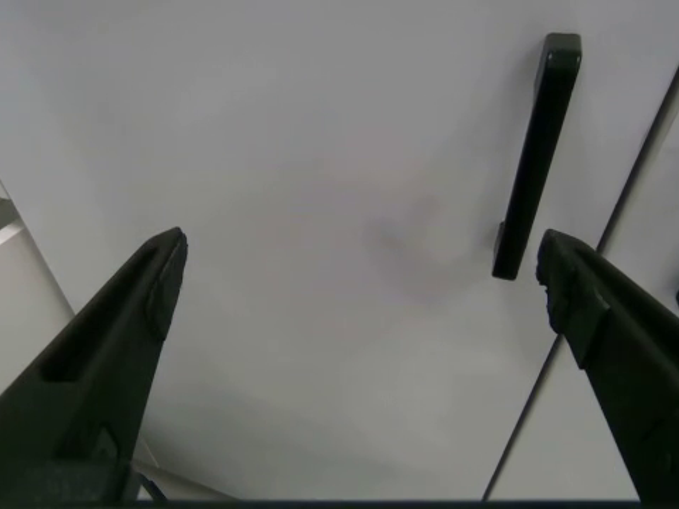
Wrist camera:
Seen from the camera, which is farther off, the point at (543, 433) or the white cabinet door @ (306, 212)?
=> the point at (543, 433)
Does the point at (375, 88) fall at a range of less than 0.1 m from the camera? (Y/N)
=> N
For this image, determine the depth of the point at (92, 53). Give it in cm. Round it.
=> ~23 cm
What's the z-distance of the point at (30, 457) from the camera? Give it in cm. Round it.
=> ~6 cm
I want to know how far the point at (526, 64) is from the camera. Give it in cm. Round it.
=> ~17 cm
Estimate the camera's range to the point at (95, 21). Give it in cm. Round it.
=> ~22 cm
